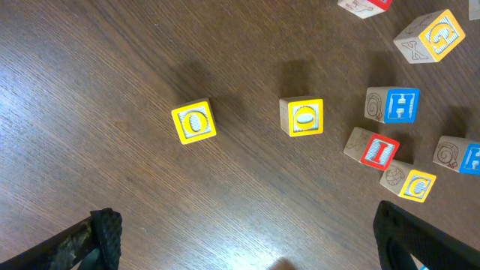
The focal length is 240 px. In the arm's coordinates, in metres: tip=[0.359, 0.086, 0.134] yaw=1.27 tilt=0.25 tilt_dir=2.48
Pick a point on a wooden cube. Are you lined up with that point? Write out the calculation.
Wooden cube: pixel (433, 34)
Spot straight below the gripper: (225, 137)
Offset right in the picture ≈ 0.171 m
Offset up in the picture ≈ 0.094 m
Picture right, in the arm's axes = (cos(yaw), sin(yaw)) = (cos(1.27), sin(1.27)) = (0.296, 0.955)
Picture up, in the arm's axes = (-sin(yaw), cos(yaw)) = (-0.955, 0.296)
Move = offset right × picture right + offset up × picture up = 0.171 × (0.296, 0.955) + 0.094 × (-0.955, 0.296) = (-0.039, 0.191) m
Goal = tip + move = (0.359, 0.086) + (-0.039, 0.191) = (0.320, 0.277) m
Distance to move = √((-0.039)² + 0.191²) = 0.195 m
Lined up (within 0.02 m)? 0.195 ≥ 0.02, so no
